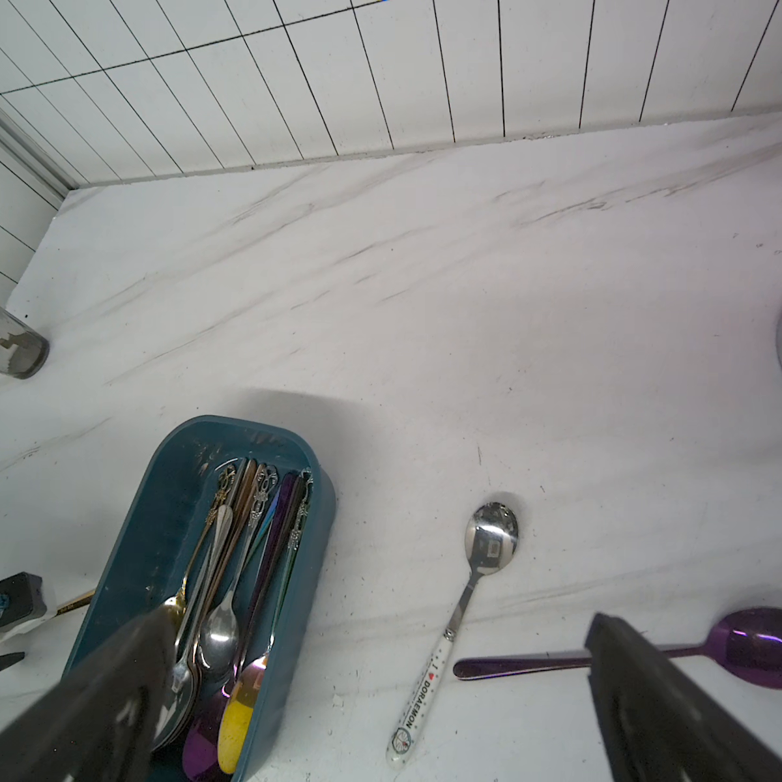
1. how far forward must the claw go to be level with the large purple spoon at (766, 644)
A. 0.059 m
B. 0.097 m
B. 0.097 m
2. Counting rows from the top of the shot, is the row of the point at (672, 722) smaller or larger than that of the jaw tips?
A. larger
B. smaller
A. larger
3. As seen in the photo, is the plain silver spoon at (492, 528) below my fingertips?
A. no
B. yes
A. no
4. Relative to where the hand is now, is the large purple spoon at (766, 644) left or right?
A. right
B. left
A. right
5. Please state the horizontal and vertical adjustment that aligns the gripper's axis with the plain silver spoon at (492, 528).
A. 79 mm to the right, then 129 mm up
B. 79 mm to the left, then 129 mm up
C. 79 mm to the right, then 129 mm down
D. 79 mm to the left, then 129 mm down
C. 79 mm to the right, then 129 mm down
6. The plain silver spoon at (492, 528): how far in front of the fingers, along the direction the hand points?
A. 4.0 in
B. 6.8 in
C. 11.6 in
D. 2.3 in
B. 6.8 in
